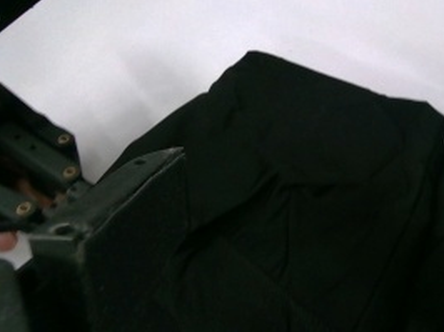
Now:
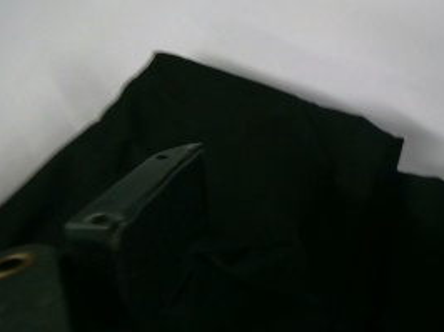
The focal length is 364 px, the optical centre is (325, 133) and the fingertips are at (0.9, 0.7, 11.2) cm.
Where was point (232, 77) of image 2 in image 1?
[314, 73]
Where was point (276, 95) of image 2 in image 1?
[352, 88]
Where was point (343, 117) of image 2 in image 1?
[408, 104]
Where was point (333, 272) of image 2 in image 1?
[390, 207]
